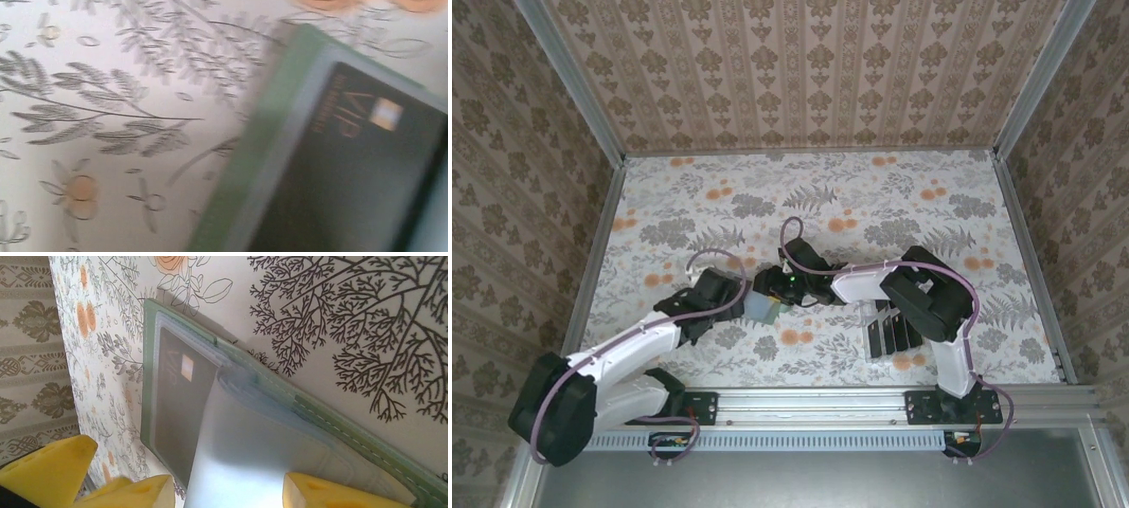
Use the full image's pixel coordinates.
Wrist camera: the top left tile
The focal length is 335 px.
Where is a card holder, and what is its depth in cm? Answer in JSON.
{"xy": [256, 143], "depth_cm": 13.4}
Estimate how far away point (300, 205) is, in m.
0.131
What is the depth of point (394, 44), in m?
0.141
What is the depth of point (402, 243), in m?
0.128
